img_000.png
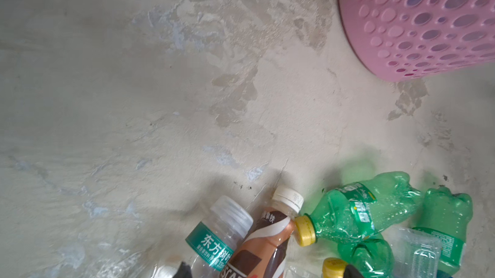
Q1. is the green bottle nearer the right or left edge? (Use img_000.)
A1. right

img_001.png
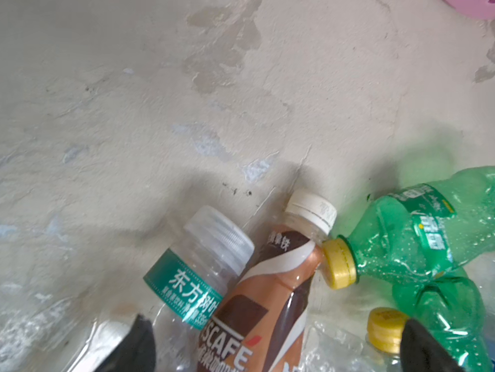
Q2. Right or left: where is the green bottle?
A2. right

